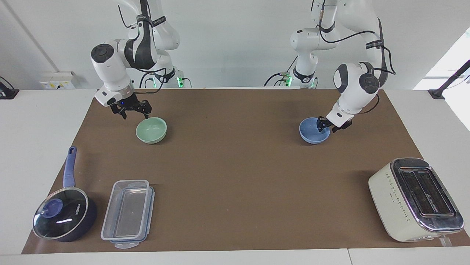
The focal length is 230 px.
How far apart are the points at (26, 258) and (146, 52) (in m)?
0.806
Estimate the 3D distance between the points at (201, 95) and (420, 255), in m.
1.127
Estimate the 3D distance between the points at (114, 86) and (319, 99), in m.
0.970
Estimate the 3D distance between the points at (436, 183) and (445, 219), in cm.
12.2
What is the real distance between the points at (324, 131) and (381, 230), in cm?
44.1
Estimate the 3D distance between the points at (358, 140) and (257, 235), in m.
0.651
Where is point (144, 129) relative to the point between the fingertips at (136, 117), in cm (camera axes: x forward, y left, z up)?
7.3, -0.6, -4.8
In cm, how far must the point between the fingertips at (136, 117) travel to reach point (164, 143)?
16.5
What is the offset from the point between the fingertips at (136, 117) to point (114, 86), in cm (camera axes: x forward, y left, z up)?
-21.8, -2.2, 9.1
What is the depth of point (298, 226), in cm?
83.9
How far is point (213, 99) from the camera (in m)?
1.203
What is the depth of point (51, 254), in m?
0.766
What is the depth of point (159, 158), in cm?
99.0
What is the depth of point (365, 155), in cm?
101.9
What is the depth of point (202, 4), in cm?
147.6
